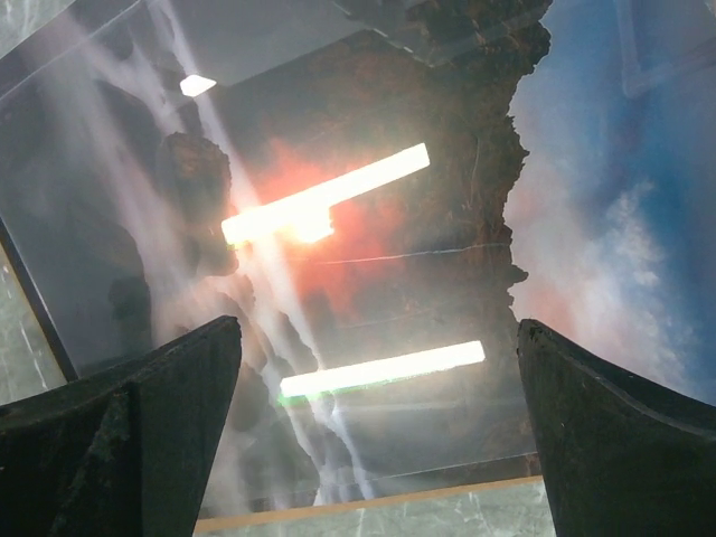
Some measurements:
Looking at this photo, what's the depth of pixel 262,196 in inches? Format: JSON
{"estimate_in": 9.6}

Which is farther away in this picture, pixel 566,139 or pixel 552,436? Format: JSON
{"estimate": "pixel 566,139"}

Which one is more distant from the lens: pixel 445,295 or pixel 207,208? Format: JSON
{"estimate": "pixel 207,208"}

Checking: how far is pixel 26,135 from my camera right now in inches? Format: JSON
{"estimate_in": 11.8}

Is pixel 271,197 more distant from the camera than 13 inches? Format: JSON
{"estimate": false}

